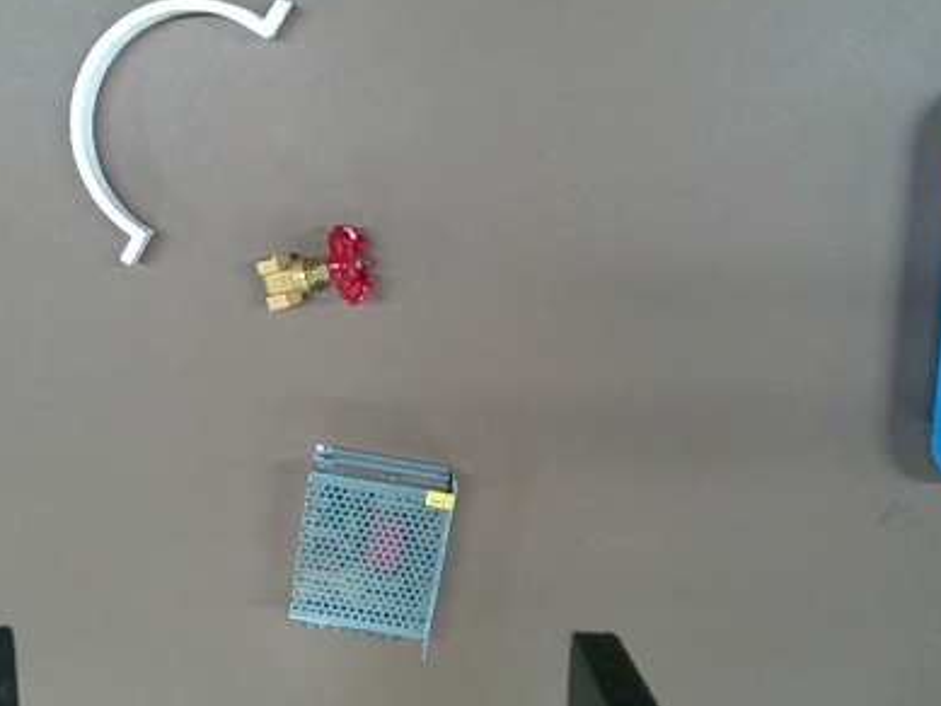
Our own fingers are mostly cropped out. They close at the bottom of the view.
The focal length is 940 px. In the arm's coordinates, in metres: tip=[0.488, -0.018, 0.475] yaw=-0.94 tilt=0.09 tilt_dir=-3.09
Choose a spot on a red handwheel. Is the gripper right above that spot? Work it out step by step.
Red handwheel: pixel (351, 259)
Going straight down, the gripper lands at: (370, 306)
Offset right in the picture: about -0.010 m
Offset up in the picture: about 0.036 m
Picture right, in the arm's axes = (cos(yaw), sin(yaw)) = (cos(-0.94), sin(-0.94)) = (0.590, -0.808)
Picture up, in the arm's axes = (-sin(yaw), cos(yaw)) = (0.808, 0.590)
Move = offset right * picture right + offset up * picture up = -0.010 * (0.590, -0.808) + 0.036 * (0.808, 0.590) = (0.023, 0.029) m
Target = tip + move = (0.488, -0.018) + (0.023, 0.029) = (0.511, 0.011) m
Distance to move = sqrt(0.023^2 + 0.029^2) = 0.037 m
Lined up (within 0.02 m)? 0.037 >= 0.02, so no
